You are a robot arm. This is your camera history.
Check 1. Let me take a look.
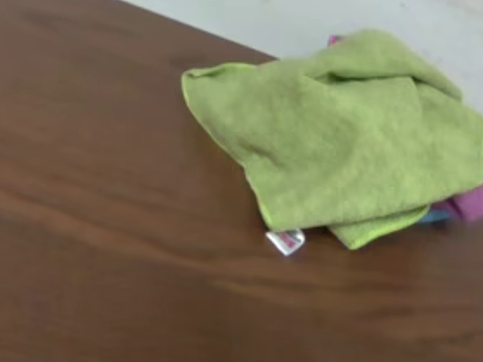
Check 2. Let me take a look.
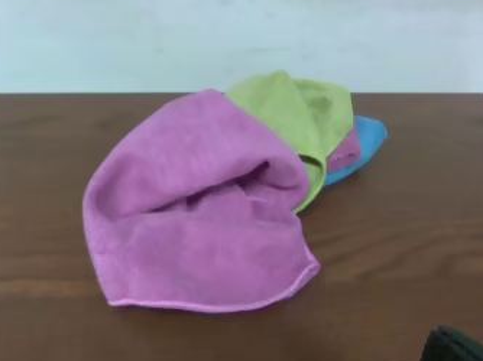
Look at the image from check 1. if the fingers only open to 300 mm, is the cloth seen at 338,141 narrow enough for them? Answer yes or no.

Yes.

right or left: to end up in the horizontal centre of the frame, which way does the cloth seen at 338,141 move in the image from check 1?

Left.

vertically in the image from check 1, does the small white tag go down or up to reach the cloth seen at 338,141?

Up.

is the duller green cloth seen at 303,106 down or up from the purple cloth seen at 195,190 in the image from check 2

Up.

